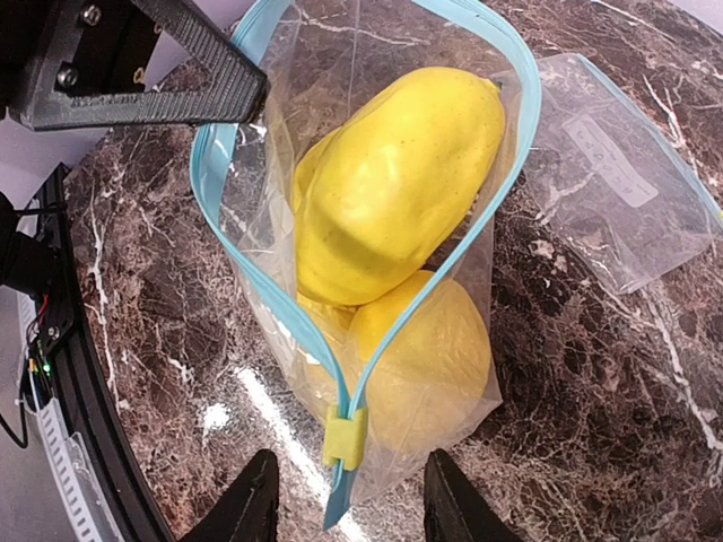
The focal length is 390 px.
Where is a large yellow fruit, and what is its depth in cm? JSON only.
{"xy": [385, 186], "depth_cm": 12.6}
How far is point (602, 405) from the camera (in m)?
0.180
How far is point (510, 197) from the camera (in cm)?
24.1
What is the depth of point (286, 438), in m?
0.228
